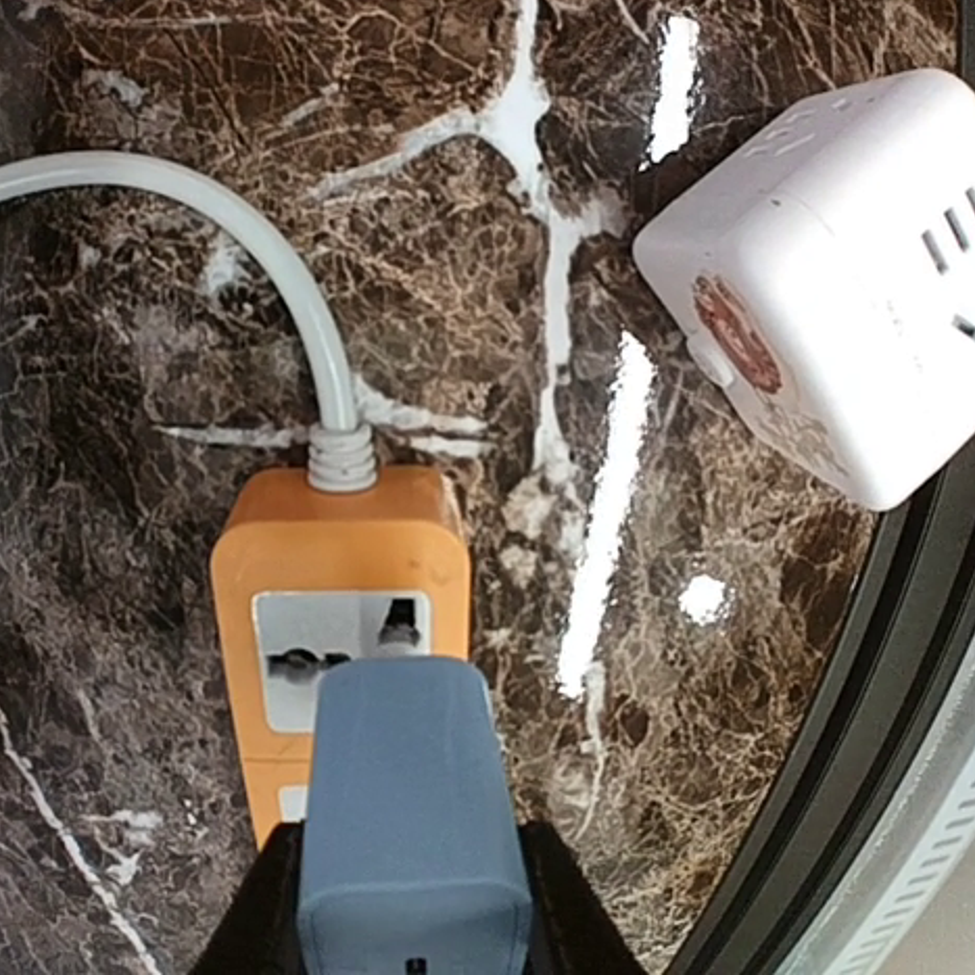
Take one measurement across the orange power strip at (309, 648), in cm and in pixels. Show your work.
Physical size ≈ 5.0 cm
Endpoints: (222, 662), (469, 624)
Size in pixels = sqrt((469 - 222)^2 + (662 - 624)^2) = 250 px
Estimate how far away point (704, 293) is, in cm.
10.9
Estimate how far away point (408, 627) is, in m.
0.134
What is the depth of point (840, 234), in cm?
8.5
